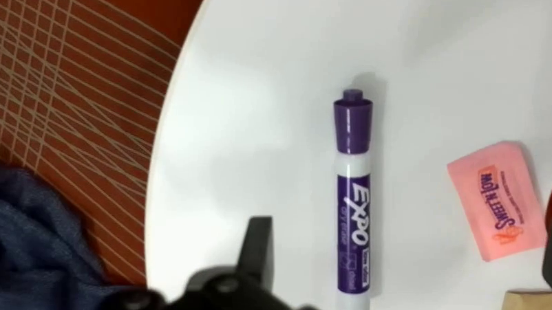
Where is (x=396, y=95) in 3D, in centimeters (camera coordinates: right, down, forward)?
(5.7, -2.8, 23.5)

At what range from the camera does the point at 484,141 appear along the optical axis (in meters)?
0.240

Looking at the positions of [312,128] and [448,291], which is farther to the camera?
[448,291]

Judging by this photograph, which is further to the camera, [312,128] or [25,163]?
[25,163]

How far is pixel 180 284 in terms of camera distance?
272mm

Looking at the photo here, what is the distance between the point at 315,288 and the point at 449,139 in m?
0.107

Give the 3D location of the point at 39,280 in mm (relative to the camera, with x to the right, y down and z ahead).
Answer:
(-246, 132, 543)

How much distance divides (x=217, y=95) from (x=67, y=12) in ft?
1.064

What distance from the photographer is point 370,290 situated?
0.272 metres

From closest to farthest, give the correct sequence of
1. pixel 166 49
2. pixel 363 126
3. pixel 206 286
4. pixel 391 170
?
1. pixel 206 286
2. pixel 363 126
3. pixel 391 170
4. pixel 166 49

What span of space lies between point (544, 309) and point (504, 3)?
0.536 feet

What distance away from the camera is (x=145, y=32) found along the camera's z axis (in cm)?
51.1

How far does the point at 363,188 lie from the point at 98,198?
0.393 m

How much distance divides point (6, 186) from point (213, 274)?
49.1 centimetres

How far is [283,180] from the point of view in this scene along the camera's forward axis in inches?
9.94

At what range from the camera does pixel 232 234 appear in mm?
263

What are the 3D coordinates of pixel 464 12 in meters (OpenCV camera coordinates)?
(0.083, -0.063, 0.220)

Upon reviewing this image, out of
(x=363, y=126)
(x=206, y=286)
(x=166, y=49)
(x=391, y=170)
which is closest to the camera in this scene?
(x=206, y=286)

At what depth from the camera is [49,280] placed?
0.545m

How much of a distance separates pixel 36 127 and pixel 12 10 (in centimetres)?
11.3

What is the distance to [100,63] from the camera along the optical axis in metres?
0.513

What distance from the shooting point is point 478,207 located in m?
0.250
